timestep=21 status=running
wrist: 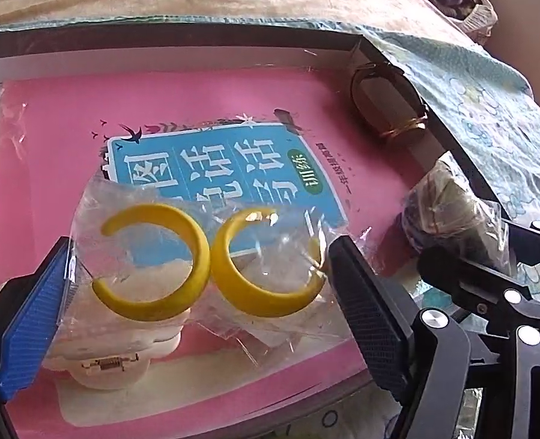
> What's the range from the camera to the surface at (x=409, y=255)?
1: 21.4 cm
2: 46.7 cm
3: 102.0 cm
1
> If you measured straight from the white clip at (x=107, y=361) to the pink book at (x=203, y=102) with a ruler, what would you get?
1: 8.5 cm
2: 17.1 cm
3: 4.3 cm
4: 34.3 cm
2
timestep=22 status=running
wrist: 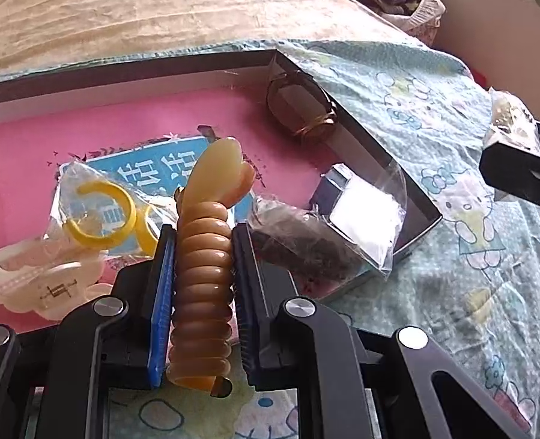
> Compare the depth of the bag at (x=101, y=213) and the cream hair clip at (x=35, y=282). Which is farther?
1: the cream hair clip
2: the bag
2
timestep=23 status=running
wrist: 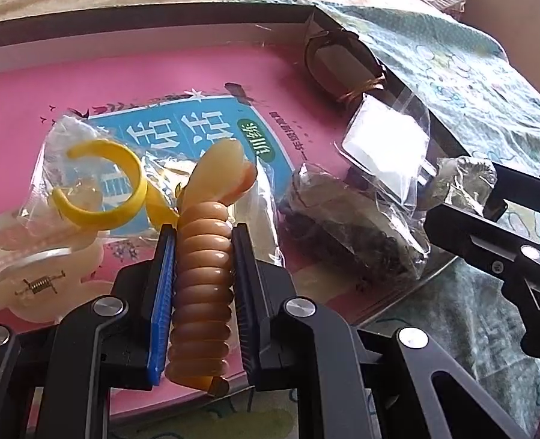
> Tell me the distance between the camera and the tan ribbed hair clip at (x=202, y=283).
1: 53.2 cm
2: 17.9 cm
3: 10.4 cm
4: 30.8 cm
3
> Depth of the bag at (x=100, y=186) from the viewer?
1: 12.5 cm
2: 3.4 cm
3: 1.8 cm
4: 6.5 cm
1
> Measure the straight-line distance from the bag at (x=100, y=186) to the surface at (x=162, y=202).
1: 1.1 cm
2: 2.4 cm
2
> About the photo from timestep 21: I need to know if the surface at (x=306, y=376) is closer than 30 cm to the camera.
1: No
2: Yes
2
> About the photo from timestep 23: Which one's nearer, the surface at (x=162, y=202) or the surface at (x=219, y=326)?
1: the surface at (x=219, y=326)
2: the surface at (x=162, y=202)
1
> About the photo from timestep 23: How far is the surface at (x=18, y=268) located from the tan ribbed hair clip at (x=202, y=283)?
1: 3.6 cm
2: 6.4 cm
2
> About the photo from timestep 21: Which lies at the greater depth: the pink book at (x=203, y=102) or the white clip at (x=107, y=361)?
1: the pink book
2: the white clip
1
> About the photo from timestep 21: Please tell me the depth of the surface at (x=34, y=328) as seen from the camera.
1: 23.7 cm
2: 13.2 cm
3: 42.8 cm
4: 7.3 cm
4
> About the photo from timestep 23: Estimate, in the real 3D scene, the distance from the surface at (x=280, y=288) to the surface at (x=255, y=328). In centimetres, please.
1.6 cm.
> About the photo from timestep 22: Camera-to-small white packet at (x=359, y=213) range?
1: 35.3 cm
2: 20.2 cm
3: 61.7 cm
2
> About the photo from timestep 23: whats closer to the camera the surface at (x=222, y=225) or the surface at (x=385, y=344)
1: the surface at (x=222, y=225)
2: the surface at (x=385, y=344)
2
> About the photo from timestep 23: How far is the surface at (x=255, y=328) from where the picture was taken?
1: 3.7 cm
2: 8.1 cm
2
